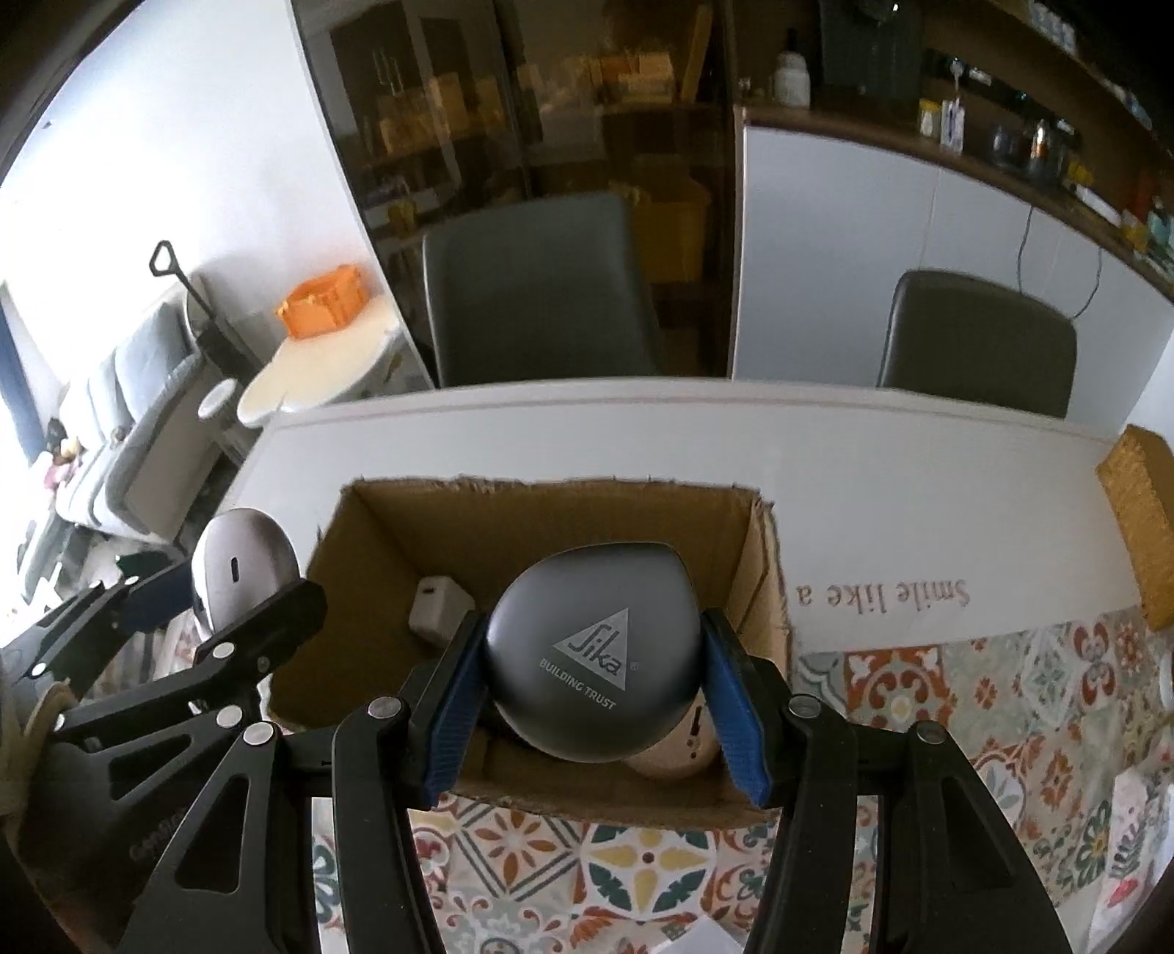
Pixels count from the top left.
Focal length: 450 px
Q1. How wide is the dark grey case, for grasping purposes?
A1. 50 mm

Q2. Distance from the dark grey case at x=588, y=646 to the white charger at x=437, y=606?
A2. 225 mm

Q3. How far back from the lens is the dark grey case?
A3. 96 mm

